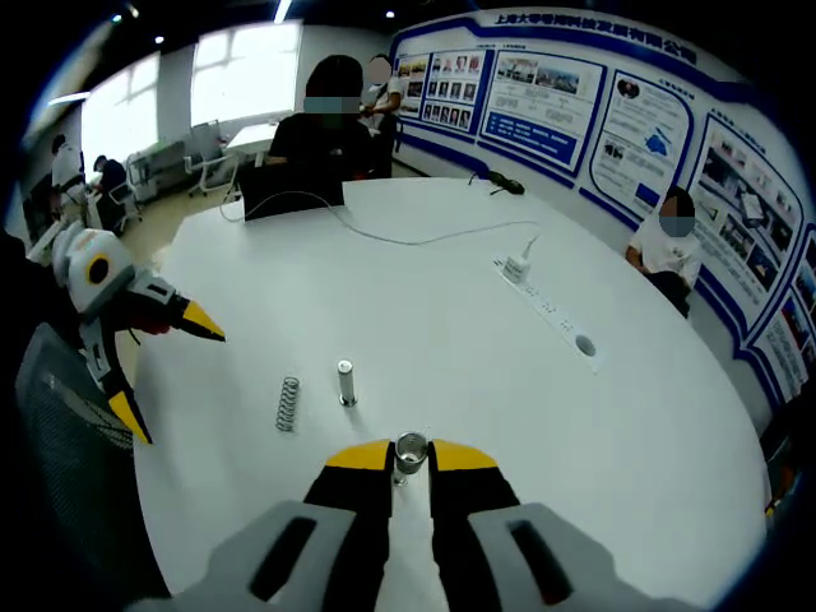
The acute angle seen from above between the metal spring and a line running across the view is 86 deg.
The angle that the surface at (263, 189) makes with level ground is 79 deg.
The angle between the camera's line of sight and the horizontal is 43 deg.
